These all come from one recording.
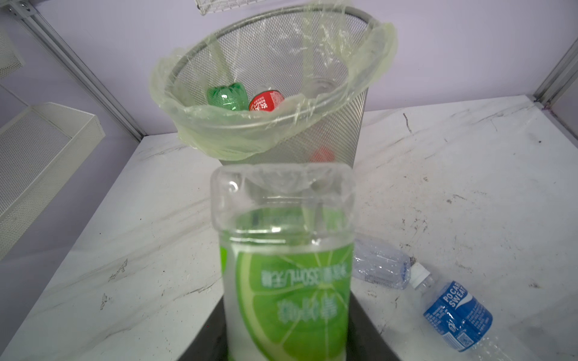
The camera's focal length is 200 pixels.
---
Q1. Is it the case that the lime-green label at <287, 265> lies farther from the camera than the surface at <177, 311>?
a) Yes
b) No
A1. b)

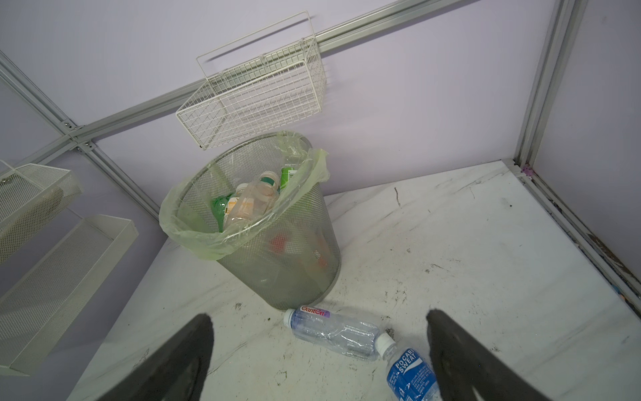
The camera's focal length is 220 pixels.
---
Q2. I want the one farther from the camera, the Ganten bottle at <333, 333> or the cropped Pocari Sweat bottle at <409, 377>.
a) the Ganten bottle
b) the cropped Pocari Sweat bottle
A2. a)

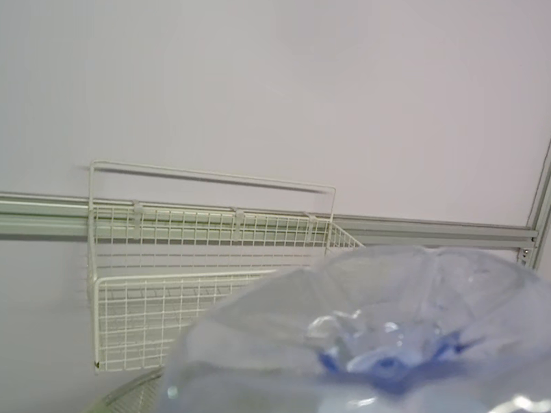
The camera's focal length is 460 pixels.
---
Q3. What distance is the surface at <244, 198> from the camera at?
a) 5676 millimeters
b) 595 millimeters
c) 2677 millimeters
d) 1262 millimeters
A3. b)

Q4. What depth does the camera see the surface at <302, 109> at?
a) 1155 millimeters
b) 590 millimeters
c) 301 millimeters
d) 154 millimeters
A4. b)

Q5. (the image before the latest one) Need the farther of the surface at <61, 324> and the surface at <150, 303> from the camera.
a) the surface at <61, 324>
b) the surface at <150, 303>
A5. b)

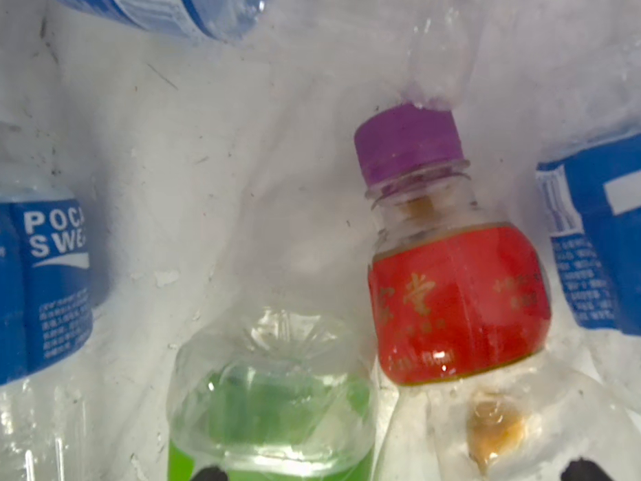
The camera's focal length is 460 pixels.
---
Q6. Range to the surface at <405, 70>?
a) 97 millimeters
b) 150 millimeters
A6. b)

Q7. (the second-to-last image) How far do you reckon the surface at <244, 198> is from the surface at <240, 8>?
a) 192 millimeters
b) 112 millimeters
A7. a)

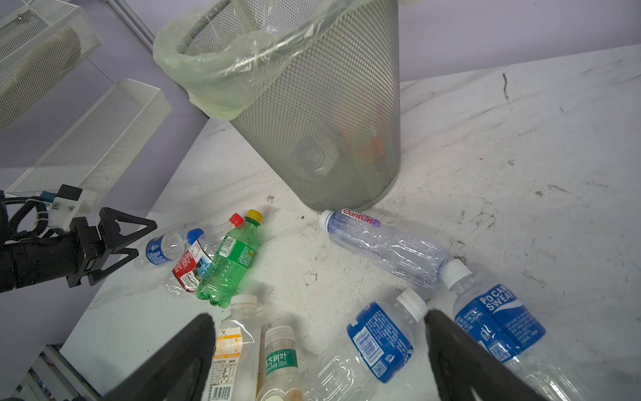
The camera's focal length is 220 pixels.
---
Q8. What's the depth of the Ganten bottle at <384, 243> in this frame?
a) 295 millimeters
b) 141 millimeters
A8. a)

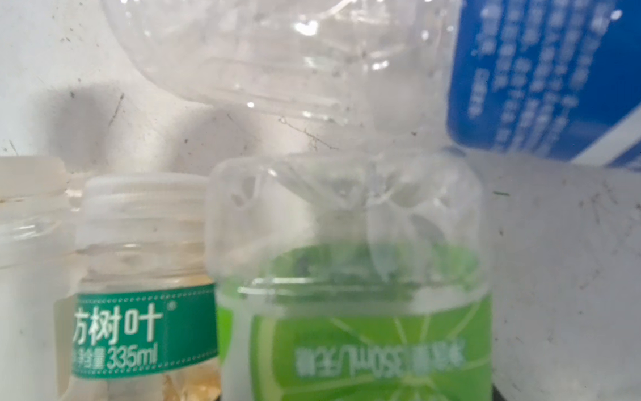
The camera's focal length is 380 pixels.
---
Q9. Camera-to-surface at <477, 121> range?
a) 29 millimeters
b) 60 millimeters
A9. b)

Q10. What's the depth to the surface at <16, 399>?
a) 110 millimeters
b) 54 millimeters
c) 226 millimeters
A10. a)

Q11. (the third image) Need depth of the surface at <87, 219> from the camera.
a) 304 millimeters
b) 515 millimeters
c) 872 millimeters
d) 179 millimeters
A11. b)

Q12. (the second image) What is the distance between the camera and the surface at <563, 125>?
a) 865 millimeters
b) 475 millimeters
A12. b)

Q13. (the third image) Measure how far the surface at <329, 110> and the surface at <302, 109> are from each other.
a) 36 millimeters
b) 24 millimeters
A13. a)

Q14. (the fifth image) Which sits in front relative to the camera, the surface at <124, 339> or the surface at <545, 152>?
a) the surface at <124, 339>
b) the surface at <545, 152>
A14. b)

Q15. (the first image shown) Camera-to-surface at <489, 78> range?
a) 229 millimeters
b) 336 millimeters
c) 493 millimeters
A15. c)

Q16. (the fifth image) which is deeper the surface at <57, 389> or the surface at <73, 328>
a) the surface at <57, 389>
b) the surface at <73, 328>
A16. b)

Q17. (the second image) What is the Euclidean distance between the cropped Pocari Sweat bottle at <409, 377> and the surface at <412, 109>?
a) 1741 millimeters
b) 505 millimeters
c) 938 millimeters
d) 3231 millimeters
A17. b)

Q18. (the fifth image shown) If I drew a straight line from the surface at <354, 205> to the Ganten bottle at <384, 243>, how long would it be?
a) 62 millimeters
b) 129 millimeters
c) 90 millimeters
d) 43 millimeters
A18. c)

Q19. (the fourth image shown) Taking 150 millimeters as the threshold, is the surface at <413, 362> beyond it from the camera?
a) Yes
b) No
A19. b)

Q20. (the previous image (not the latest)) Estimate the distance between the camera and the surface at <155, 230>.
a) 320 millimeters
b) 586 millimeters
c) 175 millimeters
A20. b)

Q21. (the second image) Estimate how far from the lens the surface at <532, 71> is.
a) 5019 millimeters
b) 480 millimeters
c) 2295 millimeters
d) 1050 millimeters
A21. b)

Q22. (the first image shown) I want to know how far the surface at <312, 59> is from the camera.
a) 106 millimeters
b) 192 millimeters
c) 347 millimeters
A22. c)

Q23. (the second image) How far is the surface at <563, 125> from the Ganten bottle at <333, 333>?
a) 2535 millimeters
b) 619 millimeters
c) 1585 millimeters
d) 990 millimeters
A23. b)

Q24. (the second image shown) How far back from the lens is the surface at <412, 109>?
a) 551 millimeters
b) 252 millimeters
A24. a)

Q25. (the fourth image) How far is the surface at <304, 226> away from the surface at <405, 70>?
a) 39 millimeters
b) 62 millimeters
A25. b)

